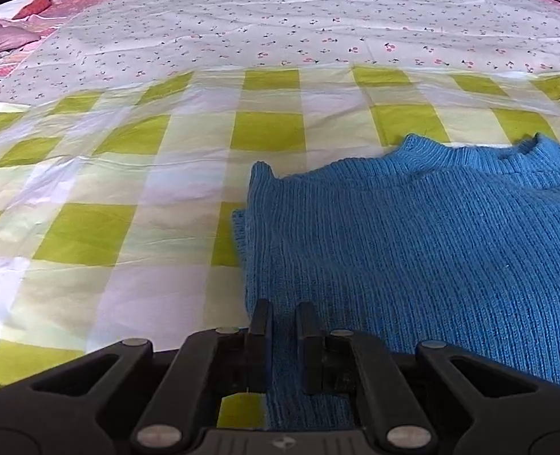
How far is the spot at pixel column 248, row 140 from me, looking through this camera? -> about 12.6 in
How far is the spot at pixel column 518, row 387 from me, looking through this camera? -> about 2.8 in
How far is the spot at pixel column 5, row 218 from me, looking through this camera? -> about 10.3 in
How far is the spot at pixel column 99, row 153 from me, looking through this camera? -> about 12.4 in
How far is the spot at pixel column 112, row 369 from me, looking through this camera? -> about 3.1 in
